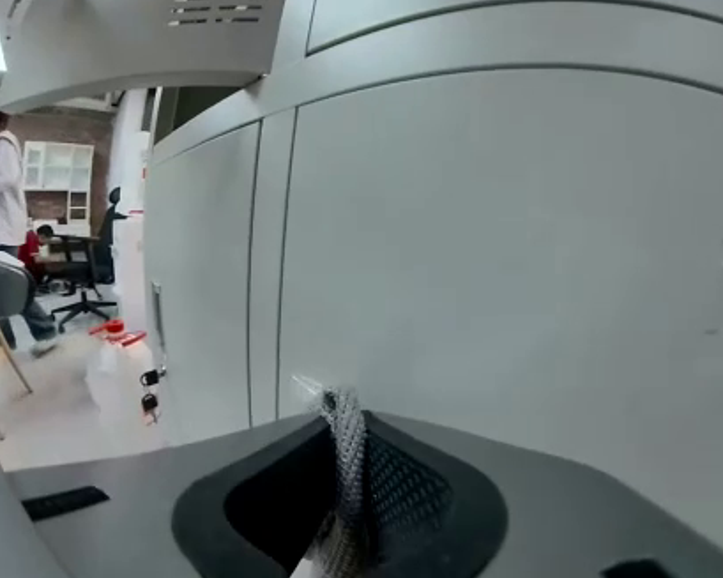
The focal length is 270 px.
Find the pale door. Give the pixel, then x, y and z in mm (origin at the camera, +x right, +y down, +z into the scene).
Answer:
(587,266), at (67, -6, 66)

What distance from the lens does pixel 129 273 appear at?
108.8cm

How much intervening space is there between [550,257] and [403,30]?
0.106m

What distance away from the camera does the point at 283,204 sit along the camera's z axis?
5.23 inches

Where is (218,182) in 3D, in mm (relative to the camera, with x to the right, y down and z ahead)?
(-103, -76, 170)

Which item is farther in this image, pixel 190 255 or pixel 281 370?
pixel 190 255

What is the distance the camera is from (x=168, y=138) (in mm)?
230

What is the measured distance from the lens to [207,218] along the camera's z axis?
7.22 inches

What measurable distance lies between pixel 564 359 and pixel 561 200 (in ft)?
0.162

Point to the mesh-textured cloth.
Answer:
(343,520)

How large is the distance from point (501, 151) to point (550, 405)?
3.37 inches

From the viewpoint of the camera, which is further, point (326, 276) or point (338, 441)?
point (326, 276)

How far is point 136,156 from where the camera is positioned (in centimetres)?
104.5

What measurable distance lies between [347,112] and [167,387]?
410mm

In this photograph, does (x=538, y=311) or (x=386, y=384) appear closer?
(x=538, y=311)

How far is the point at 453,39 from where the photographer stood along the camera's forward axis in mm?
74

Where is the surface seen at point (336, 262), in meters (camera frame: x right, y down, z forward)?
(-0.011, -0.012, 0.118)

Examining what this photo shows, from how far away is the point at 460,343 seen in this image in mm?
92

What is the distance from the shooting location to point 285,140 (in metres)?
0.127
